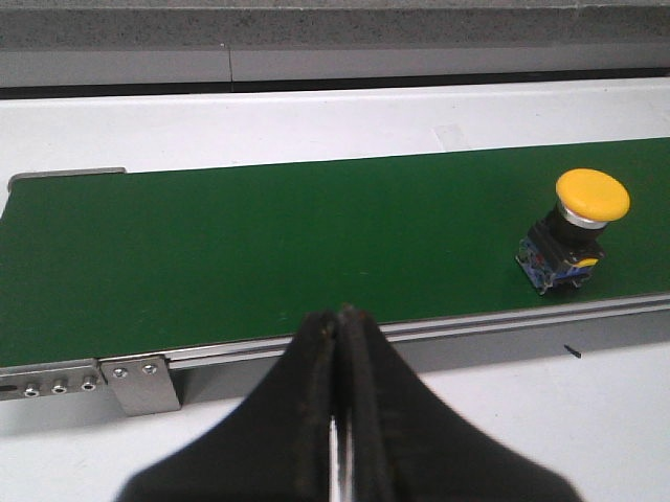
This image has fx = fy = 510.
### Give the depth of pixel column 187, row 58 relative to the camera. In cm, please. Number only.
53.6

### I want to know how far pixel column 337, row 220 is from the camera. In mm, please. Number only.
358

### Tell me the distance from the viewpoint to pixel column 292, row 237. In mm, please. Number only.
344

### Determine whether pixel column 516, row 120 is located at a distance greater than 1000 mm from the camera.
No

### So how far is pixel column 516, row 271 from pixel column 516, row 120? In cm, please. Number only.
28.6

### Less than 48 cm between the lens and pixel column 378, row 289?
Yes

